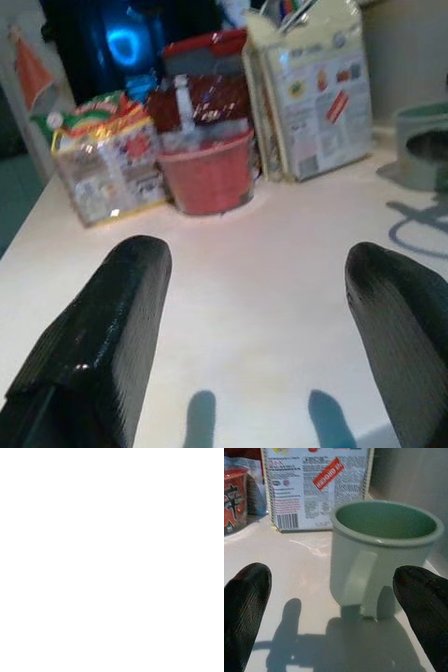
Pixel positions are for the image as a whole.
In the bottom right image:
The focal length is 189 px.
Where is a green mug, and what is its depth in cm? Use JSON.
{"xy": [381, 548], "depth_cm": 11.3}
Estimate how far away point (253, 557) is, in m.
0.239
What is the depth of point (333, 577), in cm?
16.3
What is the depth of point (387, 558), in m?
0.117
